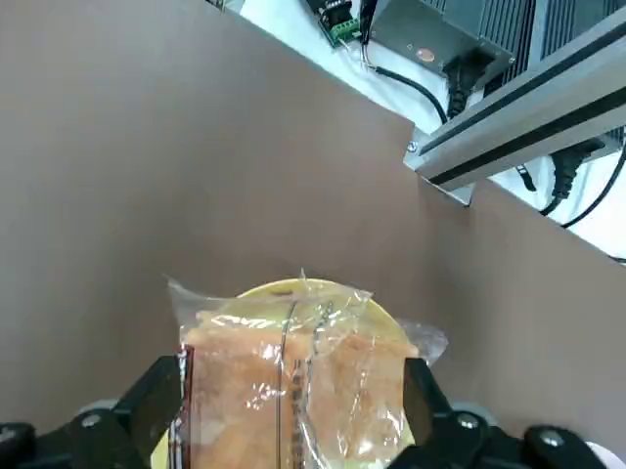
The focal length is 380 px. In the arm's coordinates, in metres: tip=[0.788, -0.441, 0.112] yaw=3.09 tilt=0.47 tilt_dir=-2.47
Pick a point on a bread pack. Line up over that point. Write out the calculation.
Bread pack: pixel (292, 366)
Going straight down, the gripper lands at: (279, 355)
Offset right in the image ≈ 0.007 m
Offset up in the image ≈ -0.006 m
Image right, in the arm's axes = (cos(yaw), sin(yaw)) = (cos(3.09), sin(3.09)) = (-0.999, 0.052)
Image up, in the arm's axes = (-sin(yaw), cos(yaw)) = (-0.052, -0.999)
Move = offset right × image right + offset up × image up = 0.007 × (-0.999, 0.052) + (-0.006) × (-0.052, -0.999) = (-0.007, 0.006) m
Target = tip + move = (0.788, -0.441) + (-0.007, 0.006) = (0.781, -0.435) m
Distance to move = √((-0.007)² + 0.006²) = 0.009 m
Lined up before moving (within 0.02 m)? 0.009 < 0.02, so yes
